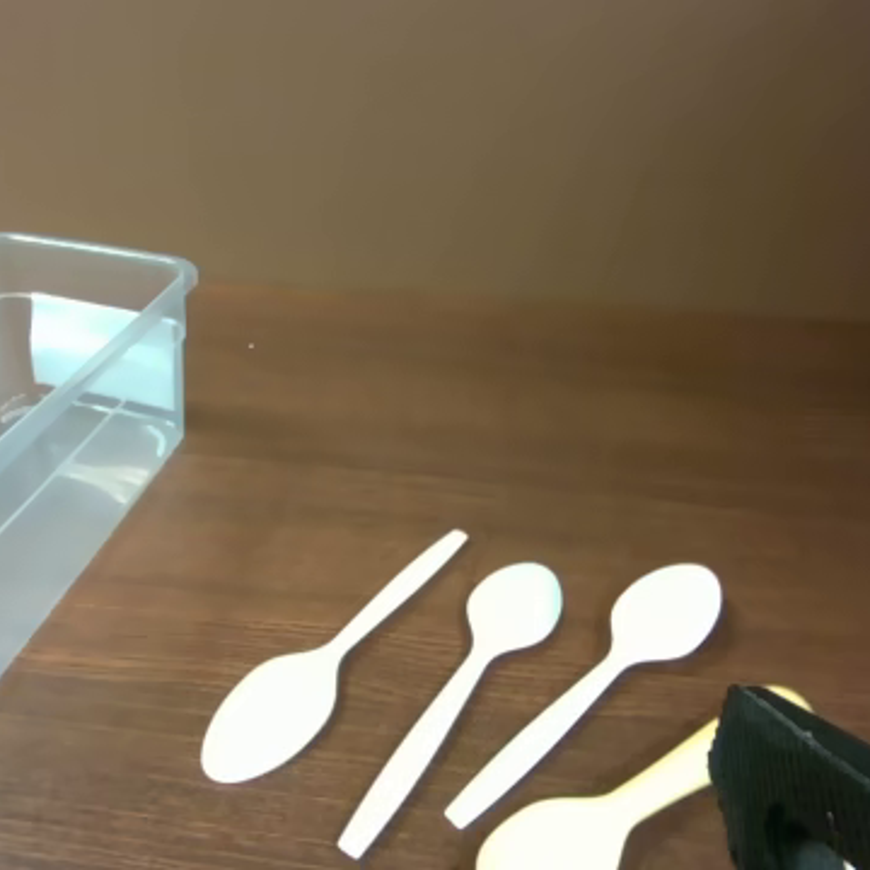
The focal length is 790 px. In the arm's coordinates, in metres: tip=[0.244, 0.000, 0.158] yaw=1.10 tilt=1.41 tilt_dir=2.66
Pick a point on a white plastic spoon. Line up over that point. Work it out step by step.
White plastic spoon: at (665, 612)
Spot straight below the gripper: below the image
Gap right in the image: about 0.153 m
Gap up in the image: about 0.178 m
Image right, in the arm's axes = (cos(yaw), sin(yaw)) = (cos(1.10), sin(1.10)) = (0.454, 0.891)
Image up, in the arm's axes = (-sin(yaw), cos(yaw)) = (-0.891, 0.454)
Move = gap right * image right + gap up * image up = 0.153 * (0.454, 0.891) + 0.178 * (-0.891, 0.454) = (-0.089, 0.217) m
Target = tip + move = (0.244, 0.000) + (-0.089, 0.217) = (0.155, 0.217) m
Length of the move = sqrt((-0.089)^2 + 0.217^2) = 0.235 m
Lined up already (within 0.02 m)? 0.235 >= 0.02, so no
